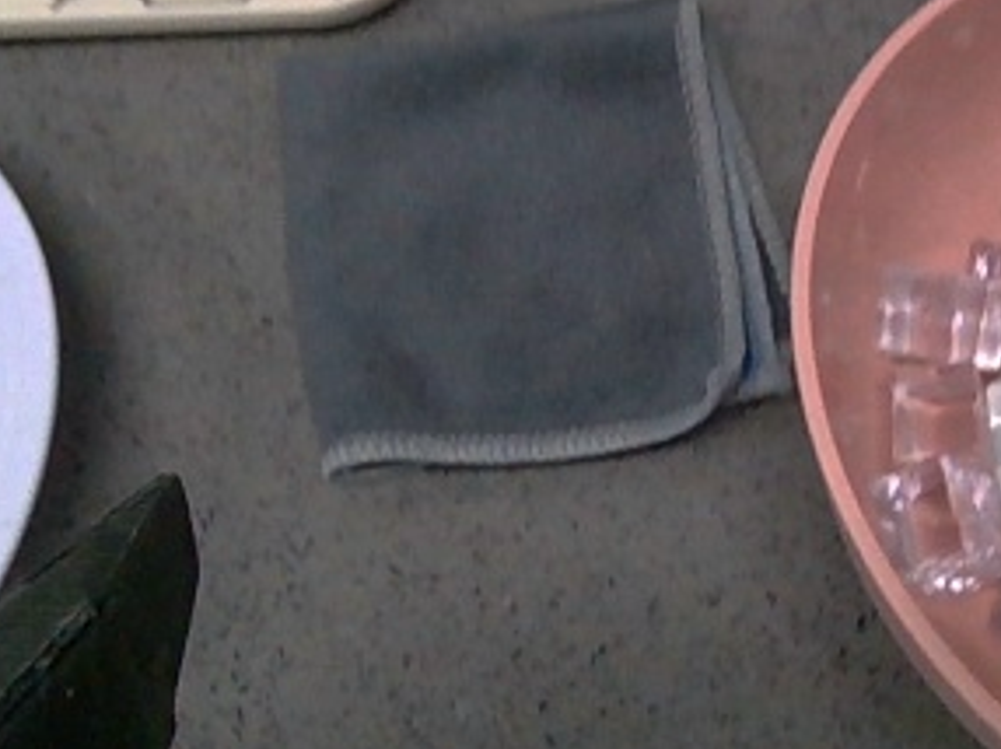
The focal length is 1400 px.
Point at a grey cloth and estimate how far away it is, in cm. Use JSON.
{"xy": [533, 236], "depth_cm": 35.7}
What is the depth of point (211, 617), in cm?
31.3
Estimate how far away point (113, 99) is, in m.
0.394
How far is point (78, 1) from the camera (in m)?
0.411
